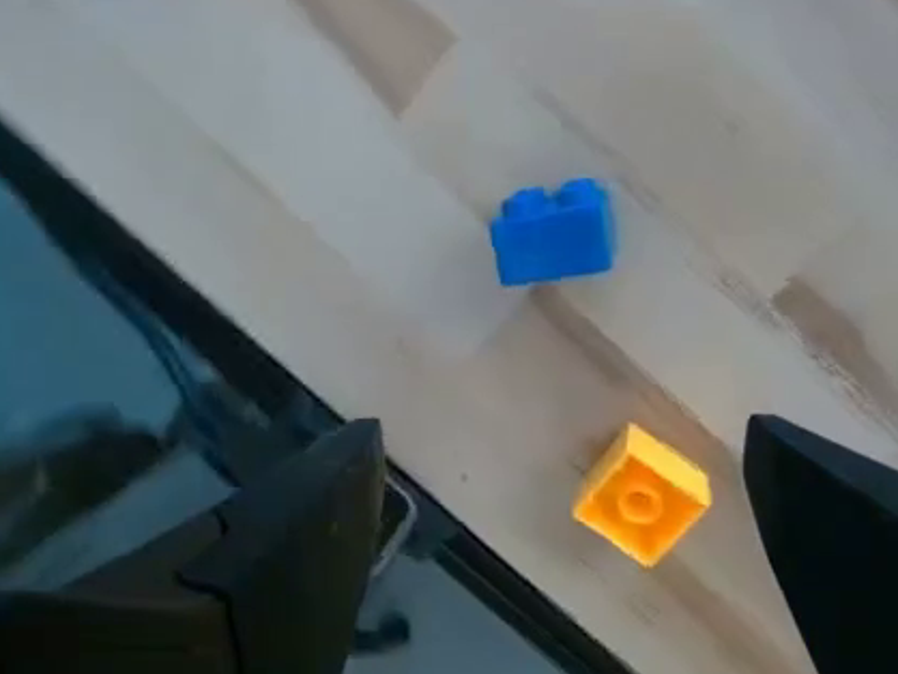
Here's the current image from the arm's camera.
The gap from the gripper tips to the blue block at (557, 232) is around 3.6 inches.
